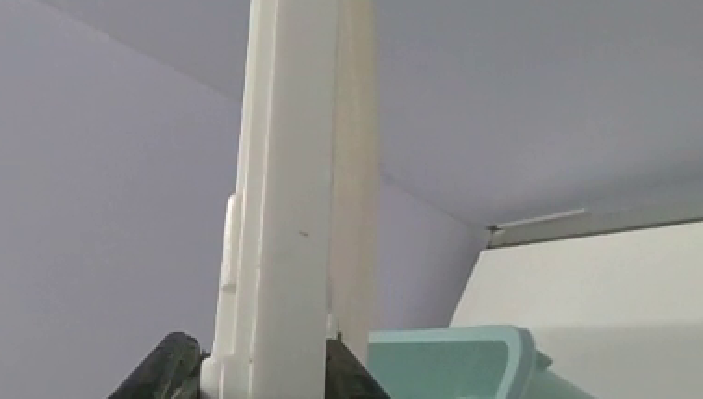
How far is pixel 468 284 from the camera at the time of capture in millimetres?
939

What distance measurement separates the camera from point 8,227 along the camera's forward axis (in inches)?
32.75

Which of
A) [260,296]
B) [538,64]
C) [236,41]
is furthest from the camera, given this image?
[236,41]

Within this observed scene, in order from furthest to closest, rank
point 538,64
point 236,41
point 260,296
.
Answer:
point 236,41 → point 538,64 → point 260,296

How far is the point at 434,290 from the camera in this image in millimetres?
965

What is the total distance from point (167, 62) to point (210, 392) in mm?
852

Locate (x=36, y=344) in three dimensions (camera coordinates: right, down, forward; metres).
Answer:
(-0.339, 0.155, 0.821)

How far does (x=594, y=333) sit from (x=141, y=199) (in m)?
0.49

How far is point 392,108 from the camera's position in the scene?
784 millimetres

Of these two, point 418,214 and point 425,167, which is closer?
point 425,167

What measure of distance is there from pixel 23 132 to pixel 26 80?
0.06 metres

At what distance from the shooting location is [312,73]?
0.398ft

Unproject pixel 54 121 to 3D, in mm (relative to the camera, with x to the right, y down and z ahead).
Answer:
(-331, -87, 867)

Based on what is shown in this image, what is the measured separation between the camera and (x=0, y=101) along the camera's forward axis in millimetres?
852

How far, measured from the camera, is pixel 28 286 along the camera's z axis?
82.8 cm

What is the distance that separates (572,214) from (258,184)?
0.74 meters

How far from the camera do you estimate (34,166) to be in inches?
33.53

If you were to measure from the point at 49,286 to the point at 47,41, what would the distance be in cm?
27.6

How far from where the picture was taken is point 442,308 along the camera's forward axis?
0.96 m

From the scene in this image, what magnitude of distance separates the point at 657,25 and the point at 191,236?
1.803 feet

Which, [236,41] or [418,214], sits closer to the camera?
[236,41]

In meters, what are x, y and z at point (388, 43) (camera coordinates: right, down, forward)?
(0.028, -0.127, 0.672)
